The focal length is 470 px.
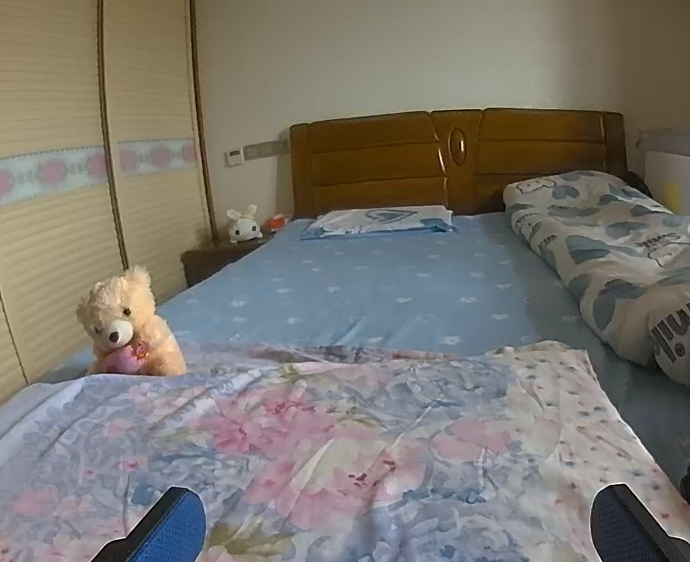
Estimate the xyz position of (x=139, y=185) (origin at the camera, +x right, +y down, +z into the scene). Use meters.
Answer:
(-1.032, -0.505, 2.181)

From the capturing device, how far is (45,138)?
1.57 meters

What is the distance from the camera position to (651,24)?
1890mm

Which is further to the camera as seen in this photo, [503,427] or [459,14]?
[459,14]

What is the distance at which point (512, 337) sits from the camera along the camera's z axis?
825 mm

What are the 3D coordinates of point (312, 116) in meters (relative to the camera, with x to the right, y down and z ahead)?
(-0.191, -0.922, 2.528)

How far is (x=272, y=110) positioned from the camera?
8.454 ft

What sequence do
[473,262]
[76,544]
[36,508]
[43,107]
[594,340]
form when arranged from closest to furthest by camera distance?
[76,544]
[36,508]
[594,340]
[473,262]
[43,107]

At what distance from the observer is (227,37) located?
2537 mm

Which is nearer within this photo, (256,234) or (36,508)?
(36,508)

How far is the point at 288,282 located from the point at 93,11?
1.70 metres

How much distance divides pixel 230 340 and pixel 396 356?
13.59 inches

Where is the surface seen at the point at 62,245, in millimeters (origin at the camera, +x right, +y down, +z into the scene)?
(-1157, -186, 1686)

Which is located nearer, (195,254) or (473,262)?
(473,262)

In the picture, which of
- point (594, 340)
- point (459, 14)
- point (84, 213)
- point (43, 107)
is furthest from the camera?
point (459, 14)

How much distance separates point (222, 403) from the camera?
0.54 meters

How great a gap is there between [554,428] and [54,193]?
1.93 m

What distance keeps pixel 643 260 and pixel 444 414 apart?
78.1 cm

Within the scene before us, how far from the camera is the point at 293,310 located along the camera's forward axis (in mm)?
1146

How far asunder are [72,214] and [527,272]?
1755 mm

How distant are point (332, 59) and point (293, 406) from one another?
236.3 cm

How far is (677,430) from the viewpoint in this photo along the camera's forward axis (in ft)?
1.47

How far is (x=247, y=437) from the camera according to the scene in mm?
455
